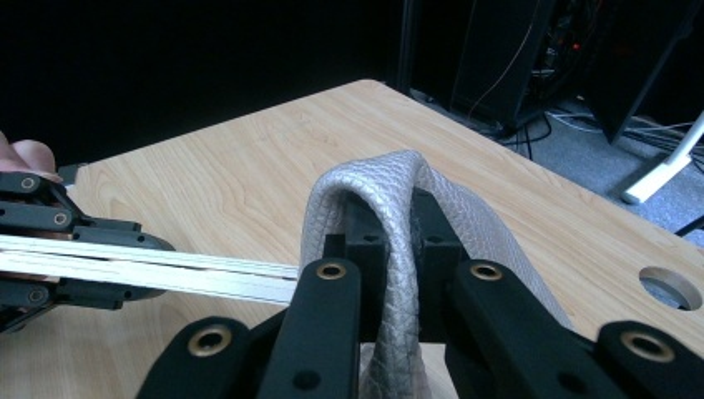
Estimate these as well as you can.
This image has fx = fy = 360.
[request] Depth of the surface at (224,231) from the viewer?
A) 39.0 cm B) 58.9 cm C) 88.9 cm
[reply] A) 39.0 cm
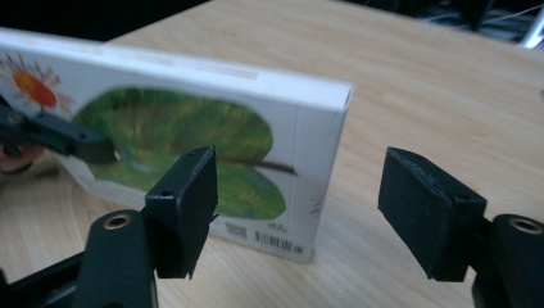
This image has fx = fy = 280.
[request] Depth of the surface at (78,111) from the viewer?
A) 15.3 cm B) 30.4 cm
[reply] A) 15.3 cm
